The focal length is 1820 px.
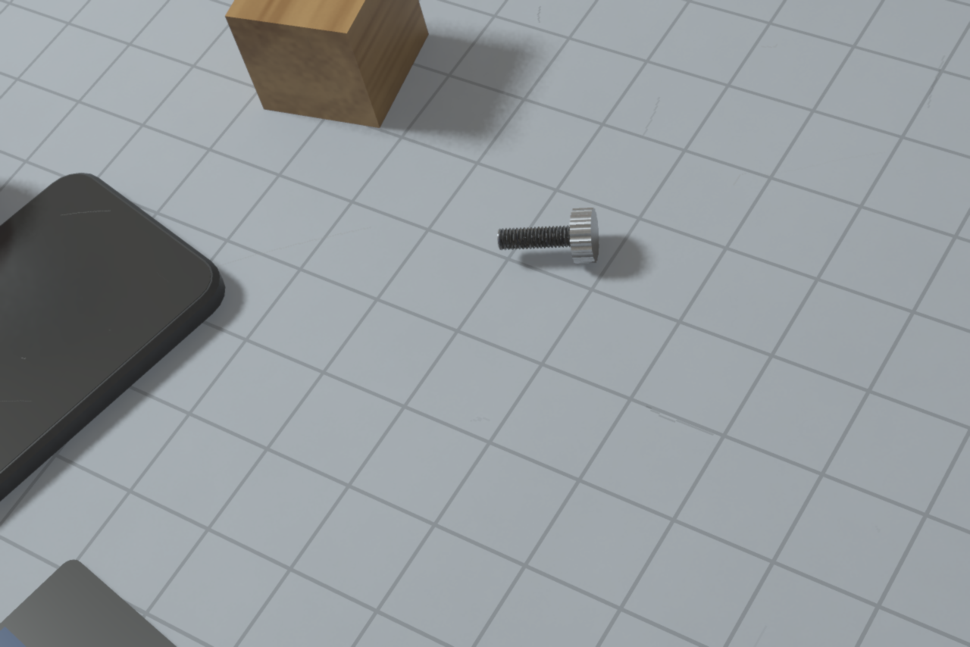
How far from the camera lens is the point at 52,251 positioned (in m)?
0.505

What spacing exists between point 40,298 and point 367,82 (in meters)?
0.107

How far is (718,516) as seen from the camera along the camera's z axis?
1.394ft

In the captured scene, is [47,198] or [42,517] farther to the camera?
[47,198]

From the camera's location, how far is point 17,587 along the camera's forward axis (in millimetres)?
451

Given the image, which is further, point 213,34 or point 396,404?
point 213,34

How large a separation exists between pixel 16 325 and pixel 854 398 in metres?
0.223

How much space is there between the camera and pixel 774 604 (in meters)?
0.409

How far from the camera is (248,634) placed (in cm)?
43.0

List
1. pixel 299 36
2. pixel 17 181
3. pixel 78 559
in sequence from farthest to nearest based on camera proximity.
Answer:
pixel 17 181
pixel 299 36
pixel 78 559

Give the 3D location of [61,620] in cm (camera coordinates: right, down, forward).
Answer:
(-10.3, 7.2, 44.1)

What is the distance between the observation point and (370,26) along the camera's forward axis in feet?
1.651

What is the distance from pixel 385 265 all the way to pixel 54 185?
0.104m

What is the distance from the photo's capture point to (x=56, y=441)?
469 millimetres

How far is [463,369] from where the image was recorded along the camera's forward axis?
1.523 ft

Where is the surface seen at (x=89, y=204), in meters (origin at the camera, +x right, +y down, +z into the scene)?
(-0.112, -0.034, 0.513)

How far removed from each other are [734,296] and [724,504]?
0.200 feet

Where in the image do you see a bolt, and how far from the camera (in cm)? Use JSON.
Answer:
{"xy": [558, 236], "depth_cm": 47.3}
